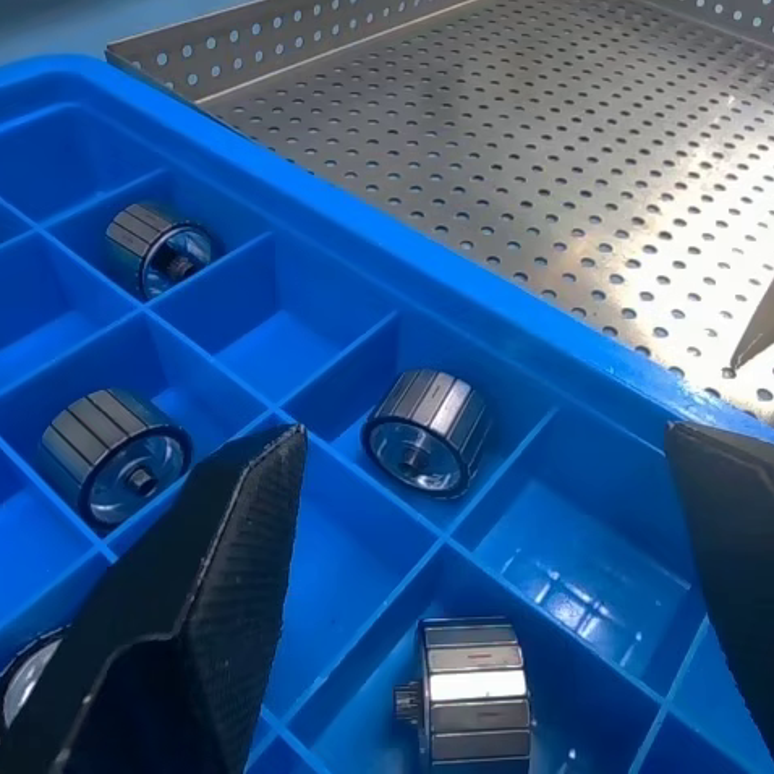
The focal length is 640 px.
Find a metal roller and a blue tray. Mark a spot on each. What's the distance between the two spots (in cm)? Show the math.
Metal roller: pixel (156, 248), depth ≈ 21.3 cm
Blue tray: pixel (326, 300), depth ≈ 21.4 cm
Gap in the image plane ≈ 6.0 cm
Depth gap = 21.4 - 21.3 = 0.1 cm
Straight-line distance = sqrt(gap in the image plane^2 + depth gap^2) = sqrt(6.0^2 + 0.1^2) = 6.0 cm
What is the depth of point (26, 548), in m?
0.172
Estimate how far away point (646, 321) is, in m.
0.264
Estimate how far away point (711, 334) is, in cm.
26.5
